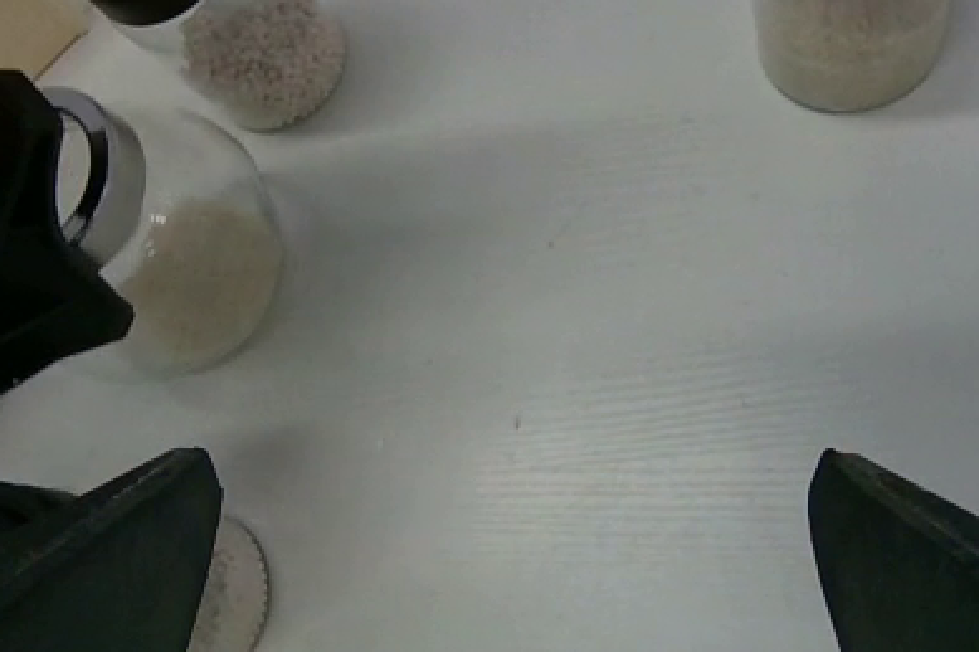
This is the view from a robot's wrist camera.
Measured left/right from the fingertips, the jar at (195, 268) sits 11 cm to the left.
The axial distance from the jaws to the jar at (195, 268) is 16 cm.
